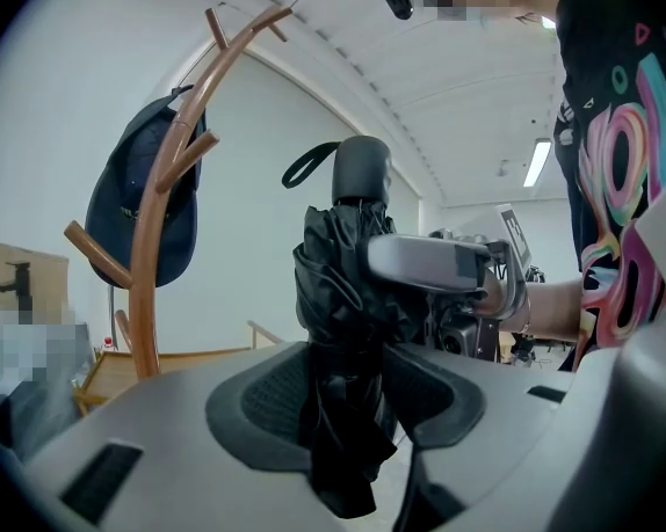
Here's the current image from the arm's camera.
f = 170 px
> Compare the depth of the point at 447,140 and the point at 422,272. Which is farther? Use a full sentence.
Between the point at 447,140 and the point at 422,272, the one lying at greater depth is the point at 447,140.
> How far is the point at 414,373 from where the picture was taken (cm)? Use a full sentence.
The distance between the lens and the point at 414,373 is 6.3 cm.
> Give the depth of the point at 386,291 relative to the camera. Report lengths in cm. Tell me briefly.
The depth of the point at 386,291 is 8.9 cm.
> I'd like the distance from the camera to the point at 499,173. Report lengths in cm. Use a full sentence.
From the viewpoint of this photo, the point at 499,173 is 211.0 cm away.
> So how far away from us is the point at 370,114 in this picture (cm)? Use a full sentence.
The picture puts the point at 370,114 at a depth of 154.2 cm.
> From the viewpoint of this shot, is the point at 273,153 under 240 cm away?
yes
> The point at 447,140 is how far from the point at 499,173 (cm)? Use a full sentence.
The point at 499,173 and the point at 447,140 are 134.7 cm apart.
